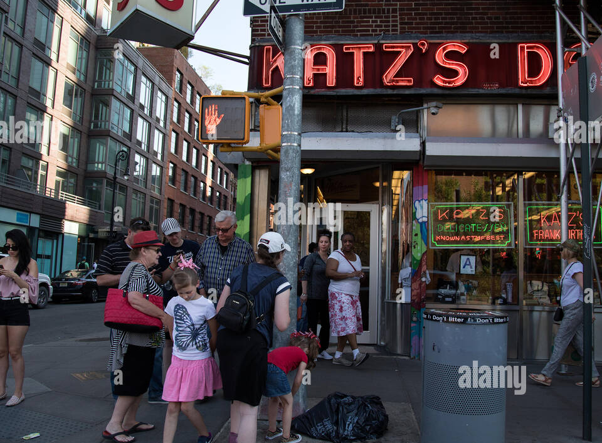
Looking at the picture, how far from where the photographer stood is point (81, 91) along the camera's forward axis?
110ft

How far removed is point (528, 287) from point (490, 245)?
95 centimetres

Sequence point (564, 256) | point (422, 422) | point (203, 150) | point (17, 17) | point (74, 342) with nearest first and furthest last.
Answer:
point (422, 422)
point (564, 256)
point (74, 342)
point (17, 17)
point (203, 150)

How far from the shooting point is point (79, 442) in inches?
164

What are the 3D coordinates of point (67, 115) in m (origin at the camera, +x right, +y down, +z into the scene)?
(-15.03, -6.81, 31.88)

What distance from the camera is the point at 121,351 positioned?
413 centimetres

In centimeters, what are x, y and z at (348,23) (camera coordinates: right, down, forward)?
(83, -341, 857)

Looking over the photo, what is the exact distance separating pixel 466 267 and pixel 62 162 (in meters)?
29.5

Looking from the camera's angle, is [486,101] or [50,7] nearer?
[486,101]

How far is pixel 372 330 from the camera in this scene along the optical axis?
338 inches

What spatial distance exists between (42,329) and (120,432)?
9.23 metres

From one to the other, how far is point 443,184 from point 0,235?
24.5 metres

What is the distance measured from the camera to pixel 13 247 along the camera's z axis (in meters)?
5.32

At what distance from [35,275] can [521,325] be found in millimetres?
7072

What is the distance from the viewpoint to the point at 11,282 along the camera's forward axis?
5.11m

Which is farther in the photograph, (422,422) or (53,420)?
(53,420)

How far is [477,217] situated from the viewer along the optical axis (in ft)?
26.6

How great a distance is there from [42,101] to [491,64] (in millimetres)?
28188

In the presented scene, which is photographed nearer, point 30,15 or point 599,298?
point 599,298

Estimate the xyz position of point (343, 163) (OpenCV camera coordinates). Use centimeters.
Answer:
(77, -104, 888)

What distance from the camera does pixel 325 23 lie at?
28.1ft

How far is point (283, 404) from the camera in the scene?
3.95m

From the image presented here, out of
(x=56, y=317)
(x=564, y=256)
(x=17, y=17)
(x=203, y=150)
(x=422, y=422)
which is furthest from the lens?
(x=203, y=150)
